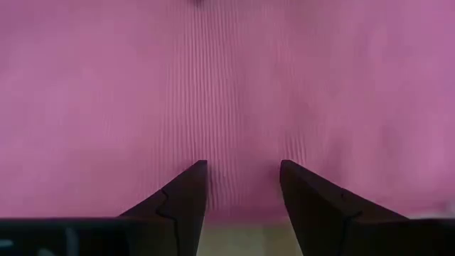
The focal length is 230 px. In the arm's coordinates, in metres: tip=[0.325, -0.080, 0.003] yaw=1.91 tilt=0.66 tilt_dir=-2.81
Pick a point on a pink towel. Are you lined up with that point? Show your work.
Pink towel: at (152, 84)
Where the gripper would land, going straight down: (247, 170)
Gap right in the picture ≈ -0.053 m
Gap up in the picture ≈ 0.047 m
Picture right, in the arm's axes = (cos(yaw), sin(yaw)) = (cos(1.91), sin(1.91)) = (-0.333, 0.943)
Picture up, in the arm's axes = (-sin(yaw), cos(yaw)) = (-0.943, -0.333)
Move = gap right × picture right + gap up × picture up = -0.053 × (-0.333, 0.943) + 0.047 × (-0.943, -0.333) = (-0.027, -0.066) m
Goal = tip + move = (0.325, -0.080) + (-0.027, -0.066) = (0.298, -0.146) m
Length of the move = √((-0.027)² + (-0.066)²) = 0.071 m
Lined up (within 0.02 m)? 0.071 ≥ 0.02, so no
